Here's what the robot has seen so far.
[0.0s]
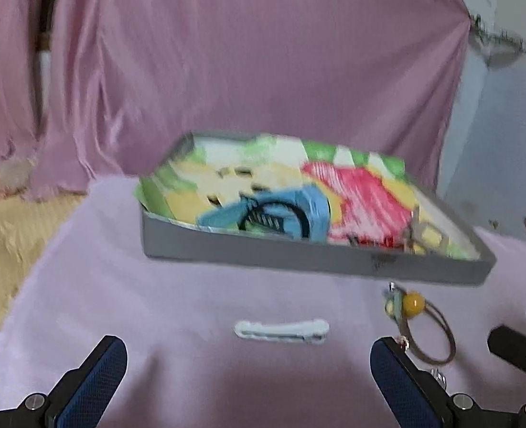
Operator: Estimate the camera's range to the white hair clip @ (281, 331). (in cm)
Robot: 16.4 centimeters
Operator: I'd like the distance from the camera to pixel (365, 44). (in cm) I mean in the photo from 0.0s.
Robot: 89.9 centimeters
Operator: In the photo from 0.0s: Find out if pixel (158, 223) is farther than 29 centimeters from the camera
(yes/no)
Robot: no
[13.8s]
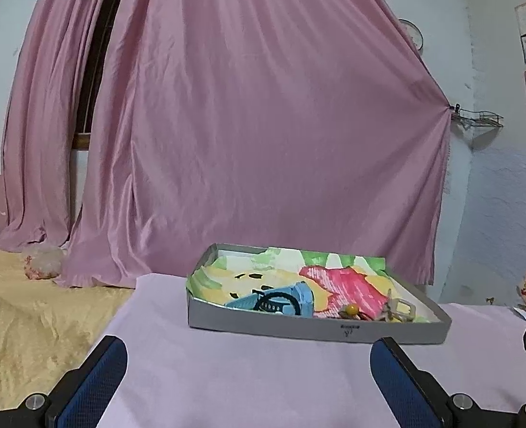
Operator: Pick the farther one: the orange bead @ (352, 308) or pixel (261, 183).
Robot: pixel (261, 183)
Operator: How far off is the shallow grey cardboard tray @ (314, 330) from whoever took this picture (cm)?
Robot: 30.0 centimeters
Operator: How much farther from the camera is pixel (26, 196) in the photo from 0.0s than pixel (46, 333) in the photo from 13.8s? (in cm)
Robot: 17.3 centimeters
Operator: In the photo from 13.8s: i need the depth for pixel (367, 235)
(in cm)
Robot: 117.5 centimeters
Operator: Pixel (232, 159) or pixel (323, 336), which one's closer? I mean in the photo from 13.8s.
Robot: pixel (323, 336)
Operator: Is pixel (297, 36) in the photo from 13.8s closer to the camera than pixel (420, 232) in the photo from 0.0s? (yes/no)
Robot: no
